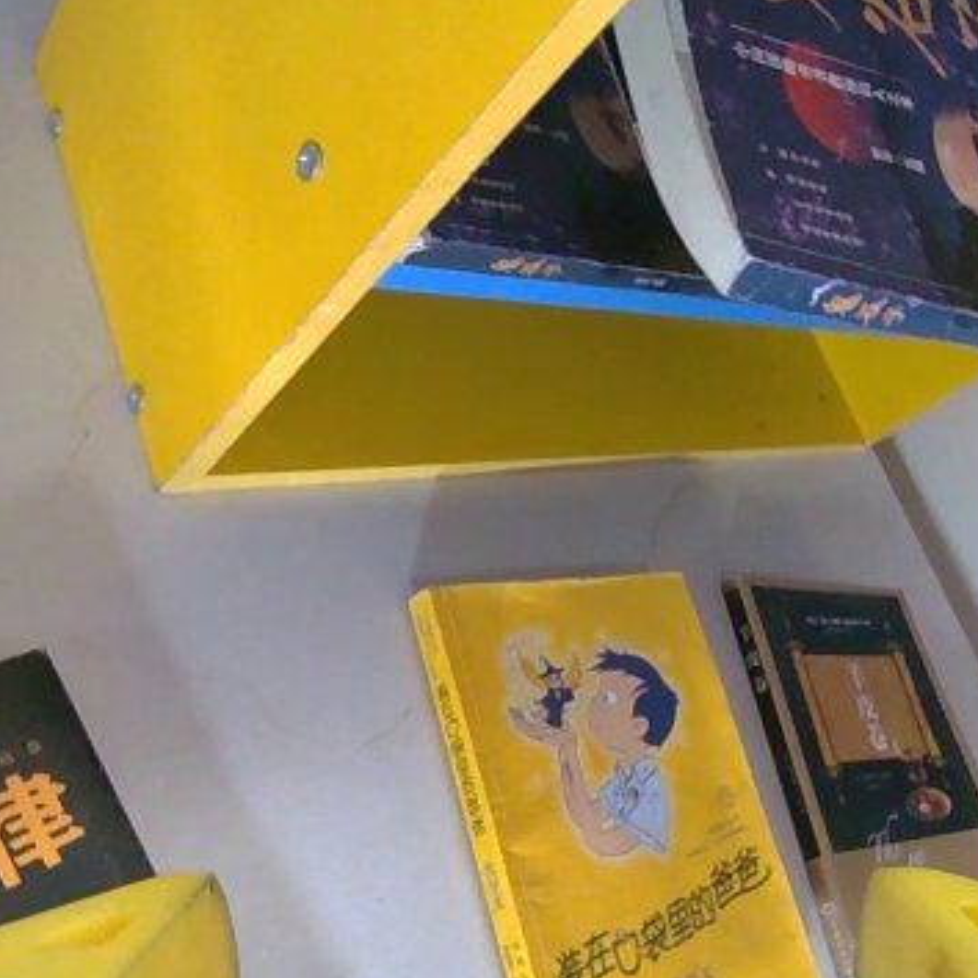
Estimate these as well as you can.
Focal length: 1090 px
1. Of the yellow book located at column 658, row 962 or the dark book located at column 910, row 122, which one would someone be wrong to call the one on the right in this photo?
The yellow book.
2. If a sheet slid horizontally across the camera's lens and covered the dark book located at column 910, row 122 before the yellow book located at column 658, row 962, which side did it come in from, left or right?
Right.
